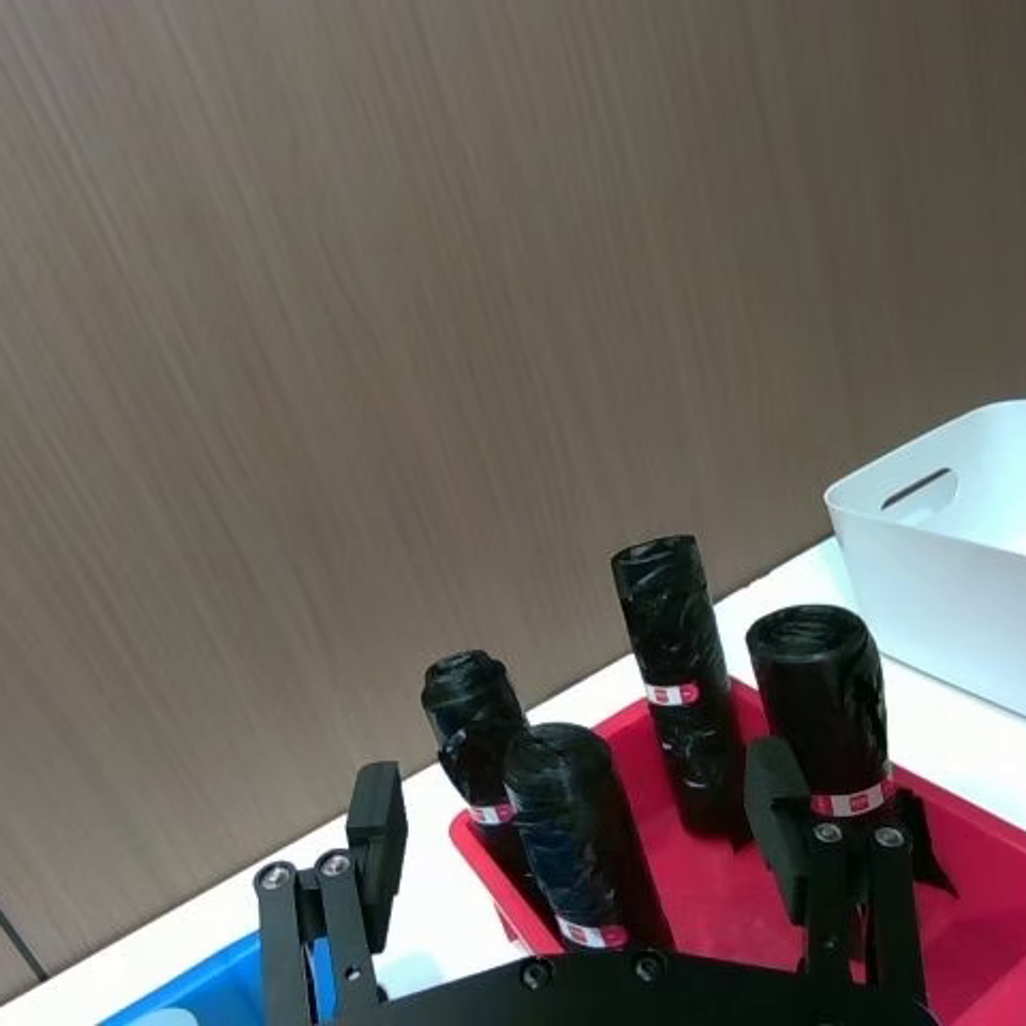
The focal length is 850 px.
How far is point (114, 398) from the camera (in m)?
0.475
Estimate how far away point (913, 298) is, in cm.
75.0
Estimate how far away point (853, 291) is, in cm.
71.5
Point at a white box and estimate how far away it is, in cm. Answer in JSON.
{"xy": [971, 514], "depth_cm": 62.3}
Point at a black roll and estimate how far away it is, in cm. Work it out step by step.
Position in the image: (576, 828)
Edges: (529, 859), (633, 826)
Span in the image = sqrt((633 - 529)^2 + (859 - 826)^2) = 109 px
Actual span ≈ 4.0 cm
Distance from the camera = focal length * actual span / span in the image = 850 * 4.0 / 109 = 31.2 cm
